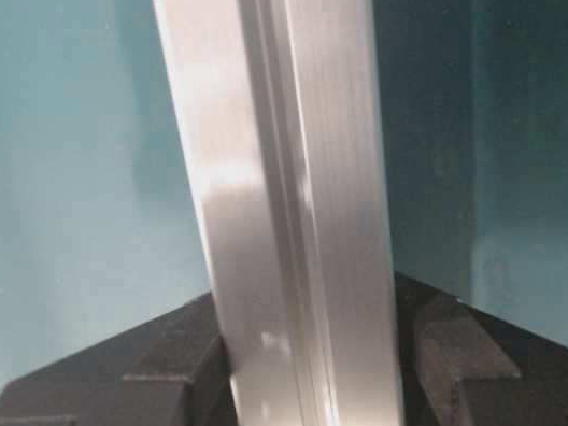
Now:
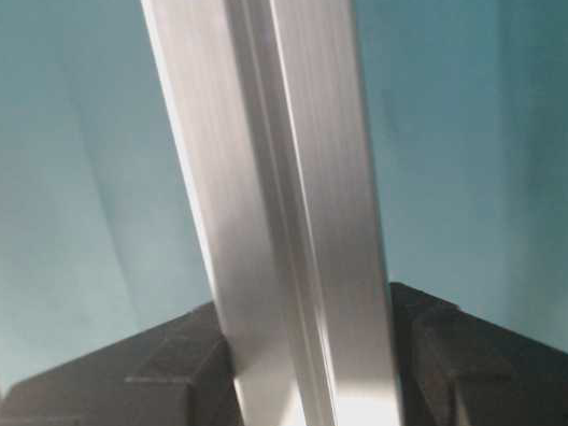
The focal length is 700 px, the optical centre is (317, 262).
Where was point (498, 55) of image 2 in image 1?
out of view
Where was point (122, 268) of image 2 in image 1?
out of view
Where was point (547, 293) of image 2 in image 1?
out of view
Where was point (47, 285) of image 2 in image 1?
out of view
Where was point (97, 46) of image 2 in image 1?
out of view
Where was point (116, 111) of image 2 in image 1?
out of view
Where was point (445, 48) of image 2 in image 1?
out of view
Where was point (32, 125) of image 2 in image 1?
out of view
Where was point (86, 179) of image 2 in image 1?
out of view
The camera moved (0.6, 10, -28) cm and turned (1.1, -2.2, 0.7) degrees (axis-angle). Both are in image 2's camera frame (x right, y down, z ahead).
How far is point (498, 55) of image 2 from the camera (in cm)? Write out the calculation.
Match in image 1: out of view, so can't triangulate
Estimated depth ≈ 43.0 cm
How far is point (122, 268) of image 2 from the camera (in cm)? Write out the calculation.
Match in image 1: out of view, so can't triangulate
Estimated depth ≈ 50.7 cm
